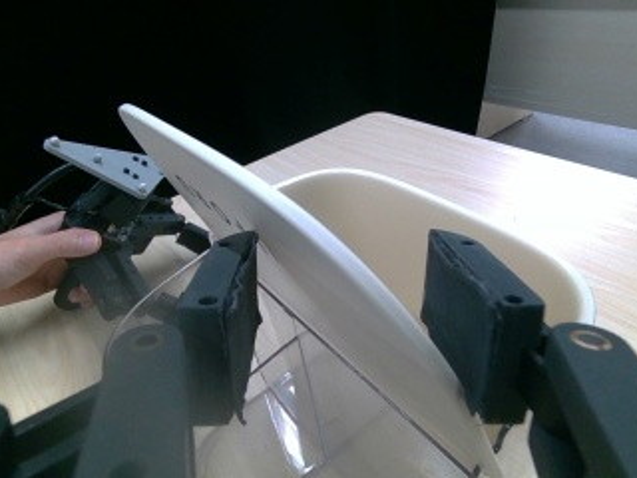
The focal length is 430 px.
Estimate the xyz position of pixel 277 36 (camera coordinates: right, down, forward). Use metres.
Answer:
(-0.091, -0.449, 0.956)

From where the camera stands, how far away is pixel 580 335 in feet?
0.229

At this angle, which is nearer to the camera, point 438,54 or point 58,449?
point 58,449

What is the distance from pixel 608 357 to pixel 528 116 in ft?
6.746

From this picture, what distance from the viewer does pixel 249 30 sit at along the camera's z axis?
91.8 centimetres

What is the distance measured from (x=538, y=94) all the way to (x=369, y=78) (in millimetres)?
926

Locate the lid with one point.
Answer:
(283, 247)

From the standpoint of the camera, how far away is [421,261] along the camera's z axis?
0.223m

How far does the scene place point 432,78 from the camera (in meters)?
1.227

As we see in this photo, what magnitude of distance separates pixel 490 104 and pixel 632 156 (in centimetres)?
57.3

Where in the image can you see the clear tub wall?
(303, 399)

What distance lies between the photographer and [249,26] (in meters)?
0.913

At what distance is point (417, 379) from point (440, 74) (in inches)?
50.72

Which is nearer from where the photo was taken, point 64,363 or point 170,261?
point 64,363

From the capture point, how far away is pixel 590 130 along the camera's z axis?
166.8 cm

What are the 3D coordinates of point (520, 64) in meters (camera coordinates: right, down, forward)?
(0.781, -0.674, 1.689)

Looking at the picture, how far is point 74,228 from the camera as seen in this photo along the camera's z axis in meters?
0.314

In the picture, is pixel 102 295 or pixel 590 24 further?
pixel 590 24

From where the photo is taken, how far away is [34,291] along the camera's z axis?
1.200 ft
